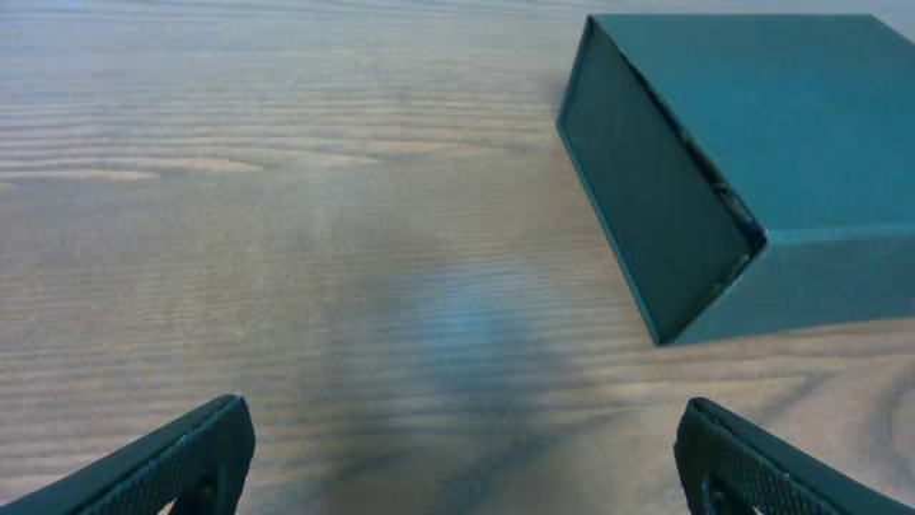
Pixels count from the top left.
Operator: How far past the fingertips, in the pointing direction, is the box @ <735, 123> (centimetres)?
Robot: 13.9
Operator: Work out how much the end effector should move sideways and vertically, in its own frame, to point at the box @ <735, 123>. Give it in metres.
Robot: right: 0.122, then up: 0.036
